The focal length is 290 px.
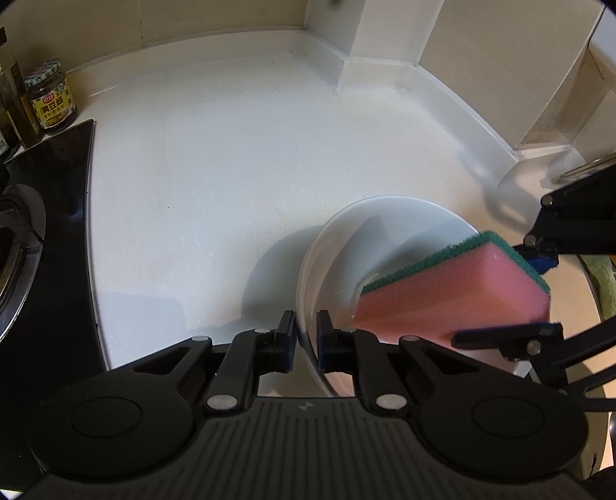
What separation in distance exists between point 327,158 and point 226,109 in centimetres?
14.9

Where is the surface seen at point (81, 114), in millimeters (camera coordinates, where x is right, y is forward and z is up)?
(-335, 285, 203)

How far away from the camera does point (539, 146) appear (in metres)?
0.352

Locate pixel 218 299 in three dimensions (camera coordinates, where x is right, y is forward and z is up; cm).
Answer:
(-6.8, 20.5, -3.5)

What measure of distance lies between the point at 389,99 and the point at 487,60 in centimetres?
18.0

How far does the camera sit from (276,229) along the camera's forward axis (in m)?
0.246

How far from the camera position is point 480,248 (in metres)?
0.114

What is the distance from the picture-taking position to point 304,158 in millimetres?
296

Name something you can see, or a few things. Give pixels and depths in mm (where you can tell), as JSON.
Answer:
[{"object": "corner pillar", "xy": [385, 30], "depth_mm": 322}, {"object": "green cloth", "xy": [605, 284]}, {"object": "sponge", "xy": [454, 289], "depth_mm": 123}, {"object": "sauce jar", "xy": [50, 100]}, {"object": "white bowl", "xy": [389, 230], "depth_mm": 188}]

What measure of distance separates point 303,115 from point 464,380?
13.80 inches

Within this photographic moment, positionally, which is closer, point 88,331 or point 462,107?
point 88,331

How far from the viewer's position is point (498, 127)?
0.321 m

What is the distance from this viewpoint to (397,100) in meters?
0.413

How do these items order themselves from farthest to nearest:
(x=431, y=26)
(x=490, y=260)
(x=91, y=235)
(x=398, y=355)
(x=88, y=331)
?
1. (x=431, y=26)
2. (x=91, y=235)
3. (x=88, y=331)
4. (x=490, y=260)
5. (x=398, y=355)

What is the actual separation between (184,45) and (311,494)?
1.666 feet

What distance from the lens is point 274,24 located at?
0.375 m

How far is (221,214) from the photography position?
0.243 meters

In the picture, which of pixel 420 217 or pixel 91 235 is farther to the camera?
pixel 91 235
